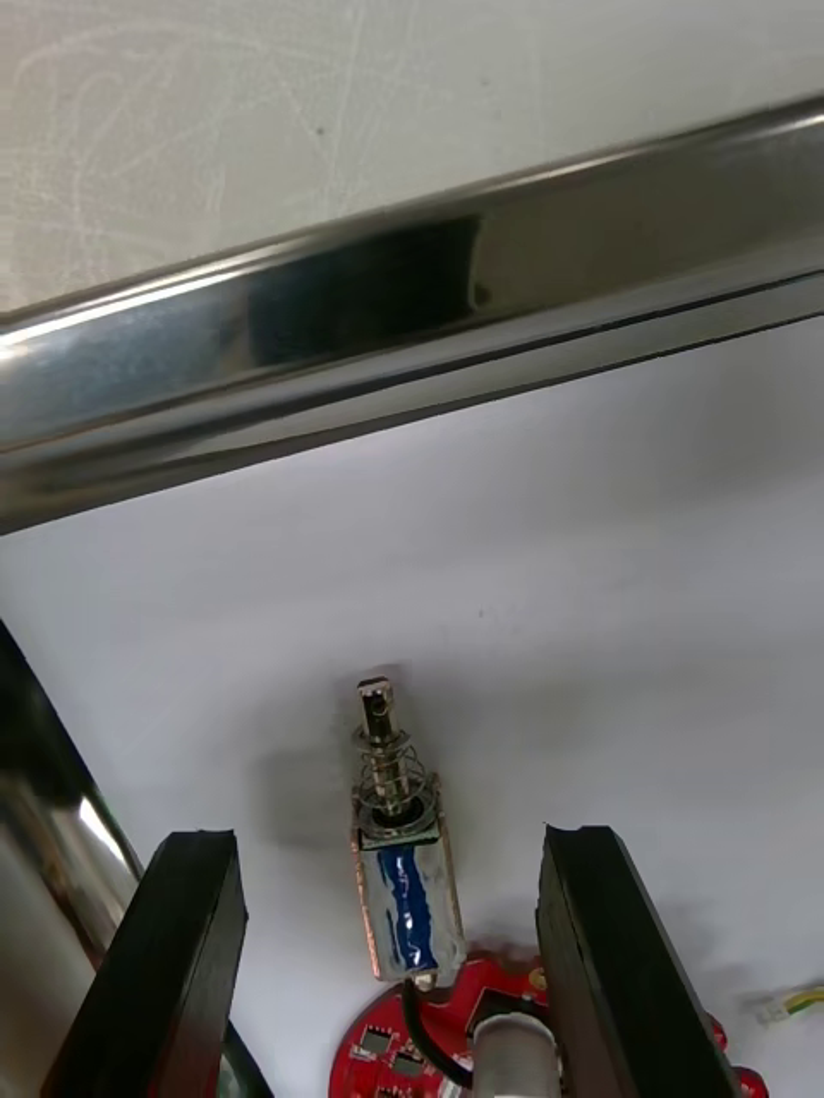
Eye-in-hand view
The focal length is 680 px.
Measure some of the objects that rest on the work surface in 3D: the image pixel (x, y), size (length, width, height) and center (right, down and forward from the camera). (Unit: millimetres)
small metal solenoid: [400, 844], [73, 16, 16], [-1, 56, 117] mm

